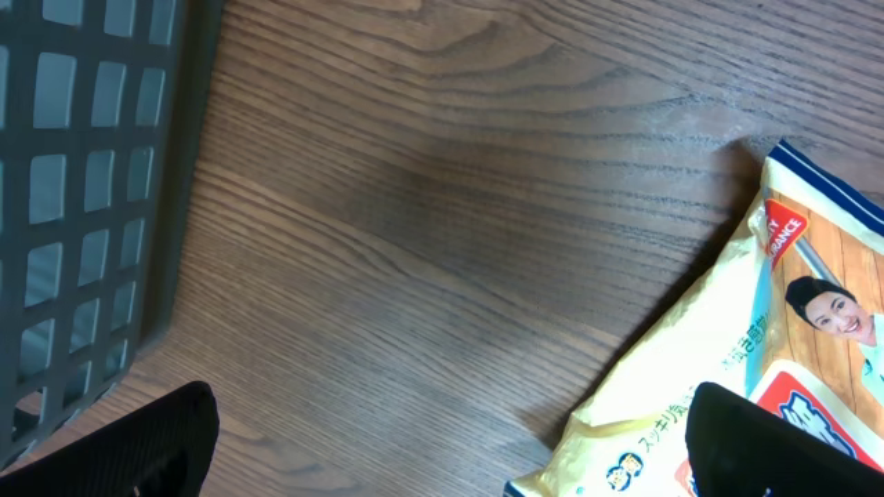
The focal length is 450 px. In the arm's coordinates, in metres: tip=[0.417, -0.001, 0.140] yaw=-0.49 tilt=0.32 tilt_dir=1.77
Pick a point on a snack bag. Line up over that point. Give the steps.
Snack bag: at (771, 330)
Where the gripper would land: (500, 257)
Error right in the image ~ 0.114 m
Error up in the image ~ -0.016 m
Image right, in the arm's axes = (cos(yaw), sin(yaw)) = (cos(-0.49), sin(-0.49)) = (0.882, -0.471)
Image up, in the arm's axes = (-sin(yaw), cos(yaw)) = (0.471, 0.882)
Move = error right * image right + error up * image up = 0.114 * (0.882, -0.471) + (-0.016) * (0.471, 0.882) = (0.093, -0.068) m
Target = tip + move = (0.417, -0.001) + (0.093, -0.068) = (0.510, -0.069) m
Distance to move = sqrt(0.093**2 + (-0.068)**2) = 0.115 m
Lined up before the move (within 0.02 m)? 0.115 >= 0.02, so no
